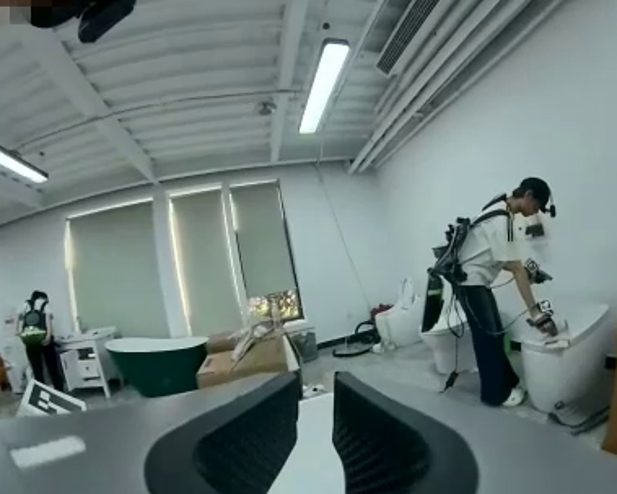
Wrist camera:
**Question:** How distant is the spot at pixel <363, 312> from the spot at pixel <88, 202> in m?
**Answer:** 4.38 meters.

**Question:** From where this photo was taken, how far away is the spot at pixel <88, 243> in m?
**Answer:** 2.93 meters.

**Question:** How far off is the spot at pixel <88, 202> from whoever took this picture in m?
**Answer:** 2.96 meters.

**Question:** Give me the depth of the spot at pixel <85, 263>. Answer in m.
**Answer:** 2.89 meters.

**Question:** Compute the depth of the spot at pixel <230, 318> in camera coordinates. Answer in m.
**Answer:** 3.21 meters.

